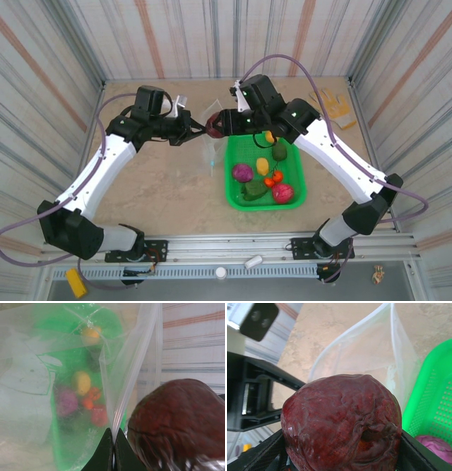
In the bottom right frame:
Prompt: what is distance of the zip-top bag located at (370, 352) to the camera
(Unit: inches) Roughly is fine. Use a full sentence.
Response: Measured from the camera, the zip-top bag located at (370, 352) is 17 in away.

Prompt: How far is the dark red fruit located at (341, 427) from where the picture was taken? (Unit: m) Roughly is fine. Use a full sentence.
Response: From the lens, the dark red fruit located at (341, 427) is about 0.07 m away.

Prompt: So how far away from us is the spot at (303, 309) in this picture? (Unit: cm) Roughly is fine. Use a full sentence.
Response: In camera coordinates, the spot at (303, 309) has a depth of 63 cm.

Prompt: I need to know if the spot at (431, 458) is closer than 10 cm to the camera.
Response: Yes.

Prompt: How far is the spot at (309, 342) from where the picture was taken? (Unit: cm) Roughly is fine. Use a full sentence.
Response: The spot at (309, 342) lies at roughly 57 cm from the camera.

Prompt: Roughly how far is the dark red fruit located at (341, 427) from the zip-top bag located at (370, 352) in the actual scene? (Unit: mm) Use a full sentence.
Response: Going straight from the dark red fruit located at (341, 427) to the zip-top bag located at (370, 352) covers 390 mm.

